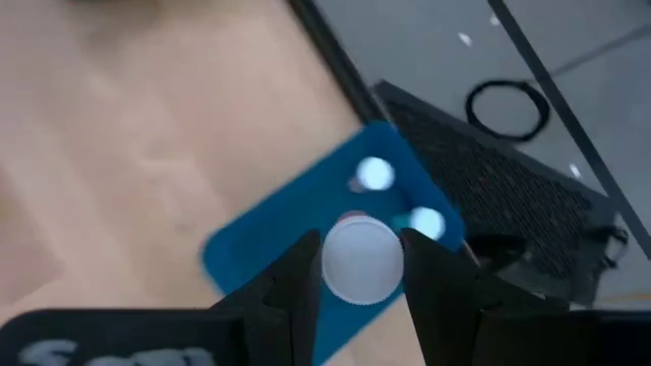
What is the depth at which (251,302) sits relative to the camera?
60 millimetres

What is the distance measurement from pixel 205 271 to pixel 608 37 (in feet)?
6.43

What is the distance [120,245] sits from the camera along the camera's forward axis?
287mm

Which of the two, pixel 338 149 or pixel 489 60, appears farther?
pixel 489 60

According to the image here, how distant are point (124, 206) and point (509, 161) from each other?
0.68 metres

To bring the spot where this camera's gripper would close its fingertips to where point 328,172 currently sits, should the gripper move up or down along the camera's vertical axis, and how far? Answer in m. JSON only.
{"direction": "up", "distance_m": 0.030}

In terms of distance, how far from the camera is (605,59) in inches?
56.94

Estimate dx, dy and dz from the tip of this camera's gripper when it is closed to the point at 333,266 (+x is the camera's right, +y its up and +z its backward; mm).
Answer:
(-9, -7, 8)

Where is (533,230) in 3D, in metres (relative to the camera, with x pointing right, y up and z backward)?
(0.419, -0.093, -0.664)

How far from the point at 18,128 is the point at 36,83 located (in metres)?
0.04

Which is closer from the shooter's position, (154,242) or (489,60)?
(154,242)

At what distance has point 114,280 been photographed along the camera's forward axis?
28.2 cm

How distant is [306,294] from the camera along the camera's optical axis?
0.241 ft

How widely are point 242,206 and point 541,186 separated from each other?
2.117 feet

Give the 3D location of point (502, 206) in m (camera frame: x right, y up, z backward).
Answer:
(0.353, -0.045, -0.658)

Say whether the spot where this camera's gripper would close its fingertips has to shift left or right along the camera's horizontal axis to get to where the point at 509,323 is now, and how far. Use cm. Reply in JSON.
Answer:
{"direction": "right", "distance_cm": 1.8}

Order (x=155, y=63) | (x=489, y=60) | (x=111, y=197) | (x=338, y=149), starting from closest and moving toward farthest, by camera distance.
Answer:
(x=338, y=149), (x=111, y=197), (x=155, y=63), (x=489, y=60)

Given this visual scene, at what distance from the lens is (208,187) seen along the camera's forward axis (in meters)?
0.30

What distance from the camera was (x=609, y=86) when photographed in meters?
1.43

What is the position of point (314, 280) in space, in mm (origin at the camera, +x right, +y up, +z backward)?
(-3, -24, -84)

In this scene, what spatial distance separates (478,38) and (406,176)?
1.27 metres

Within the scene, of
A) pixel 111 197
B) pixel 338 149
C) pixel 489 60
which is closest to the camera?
pixel 338 149

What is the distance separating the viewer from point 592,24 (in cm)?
145.7

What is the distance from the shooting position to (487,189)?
65.7cm

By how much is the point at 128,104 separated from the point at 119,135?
1.21 inches

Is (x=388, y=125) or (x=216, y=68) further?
(x=216, y=68)

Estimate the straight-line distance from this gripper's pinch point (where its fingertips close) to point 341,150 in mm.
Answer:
165
